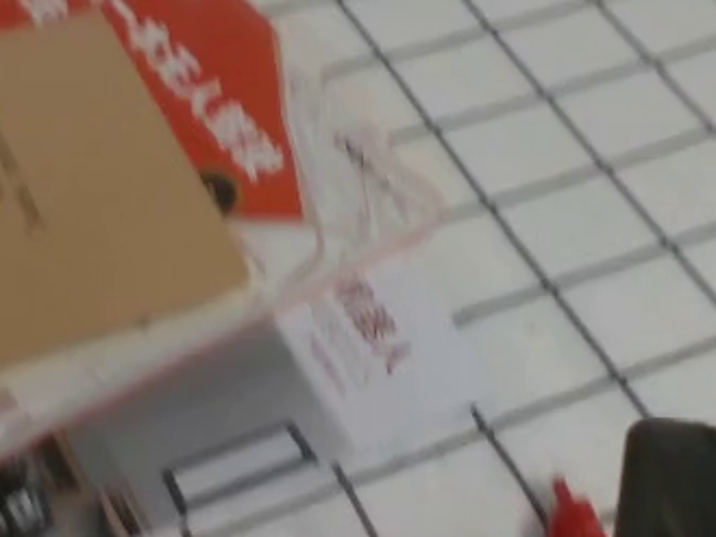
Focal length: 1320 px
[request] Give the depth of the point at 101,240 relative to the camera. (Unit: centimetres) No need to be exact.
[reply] 39 centimetres
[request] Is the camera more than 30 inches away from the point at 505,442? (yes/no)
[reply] No
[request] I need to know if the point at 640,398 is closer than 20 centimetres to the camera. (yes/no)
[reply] No
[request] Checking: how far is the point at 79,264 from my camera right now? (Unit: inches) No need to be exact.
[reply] 15 inches
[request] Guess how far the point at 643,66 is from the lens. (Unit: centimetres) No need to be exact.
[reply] 51 centimetres
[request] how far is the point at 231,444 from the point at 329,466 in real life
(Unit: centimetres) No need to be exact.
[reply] 3 centimetres
